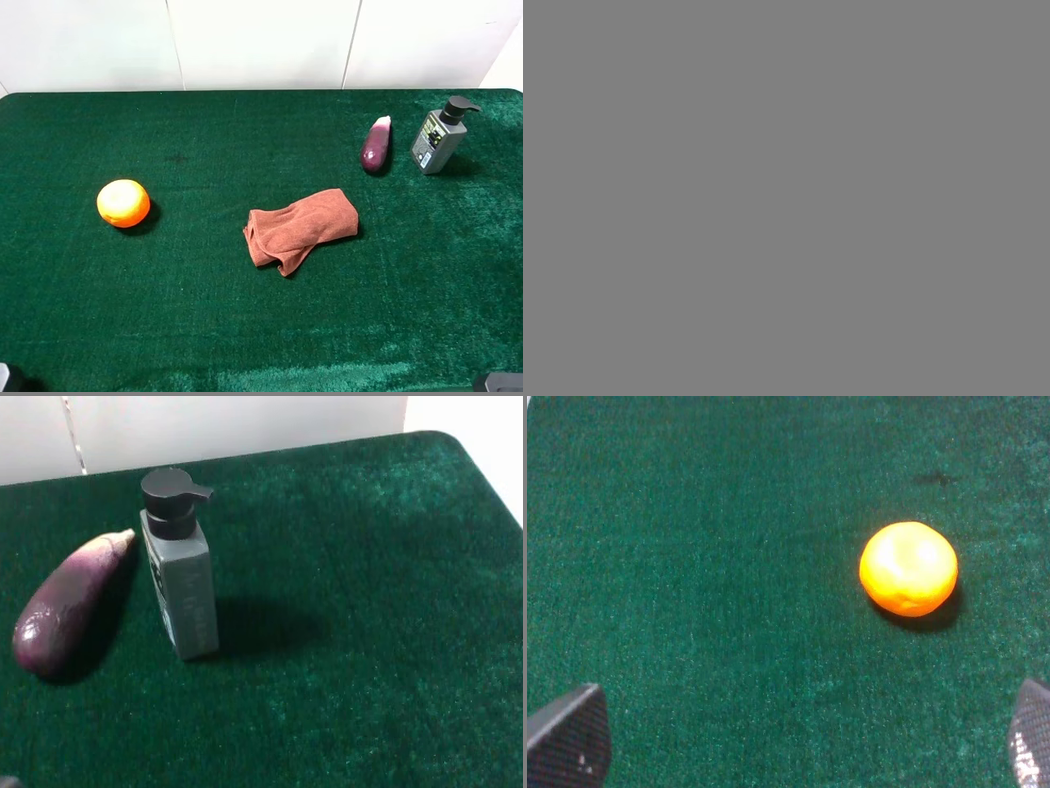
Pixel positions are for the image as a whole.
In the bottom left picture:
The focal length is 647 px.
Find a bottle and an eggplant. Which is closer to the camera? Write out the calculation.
Bottle: pixel (180, 582), depth ≈ 43.0 cm
Eggplant: pixel (69, 603), depth ≈ 48.1 cm
Comparison: 43.0 < 48.1
Closer: bottle
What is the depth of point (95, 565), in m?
0.518
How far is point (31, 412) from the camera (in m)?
0.666
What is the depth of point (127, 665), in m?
0.491
